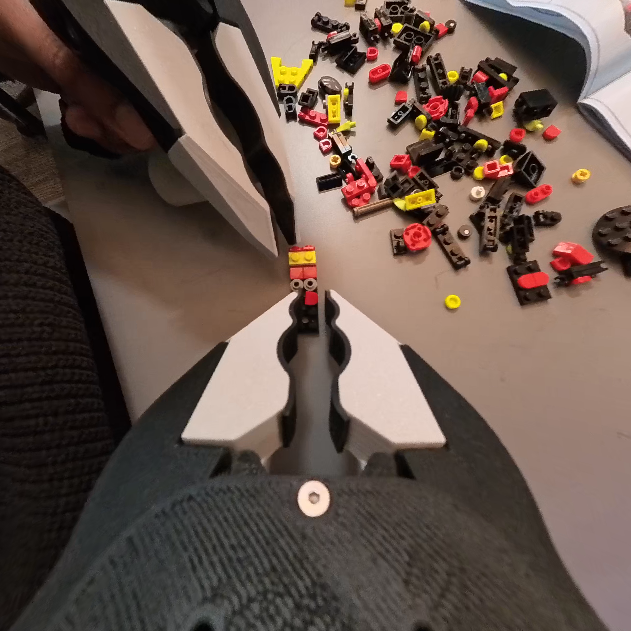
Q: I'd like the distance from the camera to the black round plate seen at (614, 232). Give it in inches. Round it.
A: 6 in
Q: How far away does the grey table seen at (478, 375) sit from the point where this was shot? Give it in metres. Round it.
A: 0.15 m
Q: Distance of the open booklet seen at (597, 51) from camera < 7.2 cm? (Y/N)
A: N
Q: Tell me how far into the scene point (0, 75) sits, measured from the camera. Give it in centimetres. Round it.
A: 16 cm
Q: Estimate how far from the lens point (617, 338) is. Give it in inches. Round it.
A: 6 in
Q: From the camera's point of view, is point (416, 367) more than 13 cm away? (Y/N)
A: N
